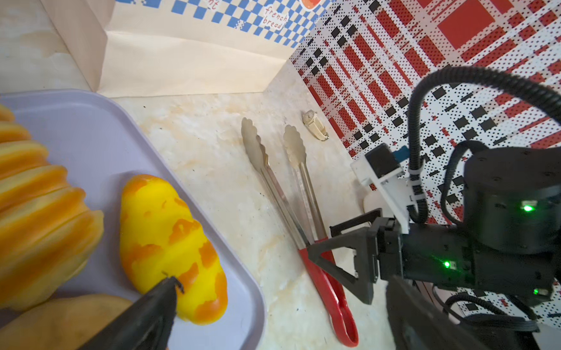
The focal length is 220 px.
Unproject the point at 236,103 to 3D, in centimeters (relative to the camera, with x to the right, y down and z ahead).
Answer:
(-7.2, -11.1, 35.6)

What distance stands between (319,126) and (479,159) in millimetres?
347

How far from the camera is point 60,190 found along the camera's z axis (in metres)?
0.135

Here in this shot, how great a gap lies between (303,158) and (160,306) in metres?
0.299

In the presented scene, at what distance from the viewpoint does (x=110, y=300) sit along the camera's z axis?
0.462 feet

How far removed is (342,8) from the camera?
0.563 m

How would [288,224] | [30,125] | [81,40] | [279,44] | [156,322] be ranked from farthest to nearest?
[279,44], [288,224], [81,40], [30,125], [156,322]

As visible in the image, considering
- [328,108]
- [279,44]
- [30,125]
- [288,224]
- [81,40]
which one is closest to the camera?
[30,125]

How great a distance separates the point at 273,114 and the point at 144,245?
314 millimetres

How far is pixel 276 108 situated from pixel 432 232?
323 mm

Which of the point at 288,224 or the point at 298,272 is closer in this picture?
the point at 298,272

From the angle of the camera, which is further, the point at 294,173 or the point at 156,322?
the point at 294,173

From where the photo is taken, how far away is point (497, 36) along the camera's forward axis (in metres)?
0.422

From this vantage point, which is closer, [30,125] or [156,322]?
[156,322]

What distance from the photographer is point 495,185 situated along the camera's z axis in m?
0.154

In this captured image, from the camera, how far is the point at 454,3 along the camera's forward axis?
44.5 cm

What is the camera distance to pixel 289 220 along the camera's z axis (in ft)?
1.019

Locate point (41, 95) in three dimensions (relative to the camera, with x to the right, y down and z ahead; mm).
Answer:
(-194, -61, 175)

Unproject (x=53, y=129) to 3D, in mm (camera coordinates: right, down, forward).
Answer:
(-185, -35, 177)

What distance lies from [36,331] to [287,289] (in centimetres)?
20.3

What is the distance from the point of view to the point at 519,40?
1.336 feet

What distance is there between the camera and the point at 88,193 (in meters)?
0.175

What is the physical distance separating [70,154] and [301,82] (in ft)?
1.709
